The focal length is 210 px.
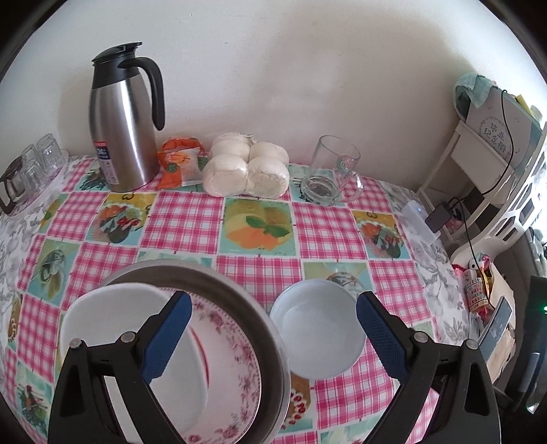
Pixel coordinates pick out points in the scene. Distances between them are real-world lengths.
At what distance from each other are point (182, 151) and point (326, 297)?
35.6 cm

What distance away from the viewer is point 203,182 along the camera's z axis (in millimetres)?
330

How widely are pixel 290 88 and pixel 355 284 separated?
1.319 ft

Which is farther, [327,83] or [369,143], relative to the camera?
[369,143]

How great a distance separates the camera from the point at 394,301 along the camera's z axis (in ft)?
0.970

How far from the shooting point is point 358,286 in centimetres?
30.0

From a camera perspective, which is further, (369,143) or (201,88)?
(369,143)

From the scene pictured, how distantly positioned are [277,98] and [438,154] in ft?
1.706

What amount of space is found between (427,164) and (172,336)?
0.739m

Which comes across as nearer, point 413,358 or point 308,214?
point 413,358

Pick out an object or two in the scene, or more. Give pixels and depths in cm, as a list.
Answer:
- flowered plate (232, 368): 17.6 cm
- checked tablecloth (260, 219): 34.4 cm
- white bowl (318, 328): 23.1 cm
- metal pan (270, 328): 18.7 cm

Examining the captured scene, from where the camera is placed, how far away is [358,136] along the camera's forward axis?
45.7 cm

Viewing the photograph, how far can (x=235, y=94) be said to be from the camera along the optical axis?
0.369 metres

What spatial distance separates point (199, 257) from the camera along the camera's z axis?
285 millimetres

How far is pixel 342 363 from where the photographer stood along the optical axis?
18.7 cm

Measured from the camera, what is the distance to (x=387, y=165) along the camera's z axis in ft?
1.711

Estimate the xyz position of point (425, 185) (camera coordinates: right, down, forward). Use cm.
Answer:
(48.8, -15.6, 52.7)

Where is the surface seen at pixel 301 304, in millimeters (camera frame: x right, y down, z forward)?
(34, 82, 239)
